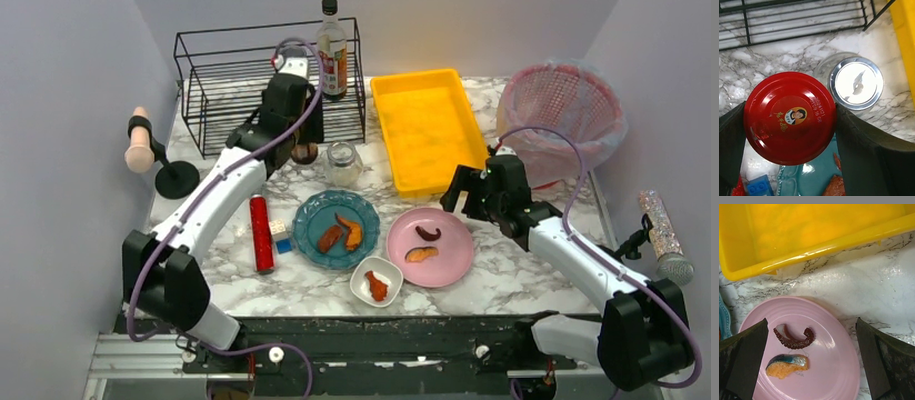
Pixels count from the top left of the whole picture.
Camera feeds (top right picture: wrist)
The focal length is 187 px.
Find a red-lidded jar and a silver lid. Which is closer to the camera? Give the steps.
Red-lidded jar: at (785, 105), depth ~ 12.5 cm
Silver lid: at (856, 83), depth ~ 23.7 cm
Comparison: 12.5 < 23.7
Closer to the camera: red-lidded jar
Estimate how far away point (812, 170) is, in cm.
31.8
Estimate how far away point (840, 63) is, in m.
0.238
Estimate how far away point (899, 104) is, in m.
0.338
